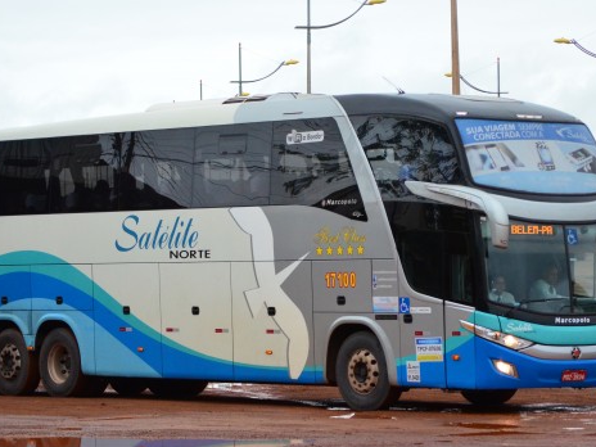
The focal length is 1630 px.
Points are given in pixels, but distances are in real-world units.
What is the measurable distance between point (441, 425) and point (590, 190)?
4.42 metres

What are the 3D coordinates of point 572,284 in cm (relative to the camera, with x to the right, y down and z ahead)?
(338, 75, 2015)

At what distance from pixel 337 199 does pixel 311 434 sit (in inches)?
217

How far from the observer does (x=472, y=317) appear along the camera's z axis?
20.0 meters

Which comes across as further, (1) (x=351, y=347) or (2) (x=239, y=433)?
(1) (x=351, y=347)

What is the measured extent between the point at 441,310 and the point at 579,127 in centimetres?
326

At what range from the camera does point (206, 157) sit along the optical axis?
23167 mm

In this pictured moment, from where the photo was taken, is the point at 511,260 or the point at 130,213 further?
the point at 130,213

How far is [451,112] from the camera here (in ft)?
67.4

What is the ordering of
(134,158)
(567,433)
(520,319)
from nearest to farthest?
(567,433), (520,319), (134,158)

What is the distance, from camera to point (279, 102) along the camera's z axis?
22680 millimetres

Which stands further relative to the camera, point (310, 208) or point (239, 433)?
point (310, 208)

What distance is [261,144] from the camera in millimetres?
22538

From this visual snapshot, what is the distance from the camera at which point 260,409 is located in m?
22.0

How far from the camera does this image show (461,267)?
66.2 feet

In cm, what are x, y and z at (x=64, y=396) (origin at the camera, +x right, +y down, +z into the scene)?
(-362, 268, 2526)

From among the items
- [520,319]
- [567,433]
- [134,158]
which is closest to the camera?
[567,433]

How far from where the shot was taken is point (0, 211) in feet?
85.5

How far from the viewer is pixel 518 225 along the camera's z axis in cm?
2006

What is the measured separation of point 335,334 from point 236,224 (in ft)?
7.43

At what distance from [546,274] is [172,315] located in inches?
244

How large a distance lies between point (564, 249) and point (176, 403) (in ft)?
21.8

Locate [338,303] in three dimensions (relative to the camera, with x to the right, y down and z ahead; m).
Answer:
(0.54, 1.06, 21.58)
